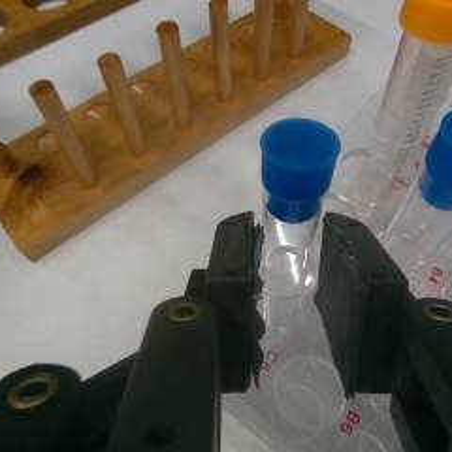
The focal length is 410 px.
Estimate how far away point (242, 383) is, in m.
0.080
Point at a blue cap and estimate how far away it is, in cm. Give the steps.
Pixel: (300, 144)
Endpoints: (300, 119), (300, 221)
Size in pixels = 221 − 119 = 102 px
Actual size ≈ 1.8 cm
Distance from the camera = focal length × actual size / size in pixels = 410 × 1.8 / 102 = 7.2 cm
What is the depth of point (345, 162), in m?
0.145
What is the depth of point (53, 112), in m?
0.165
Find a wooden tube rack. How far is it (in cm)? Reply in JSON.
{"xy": [44, 206], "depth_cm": 20.1}
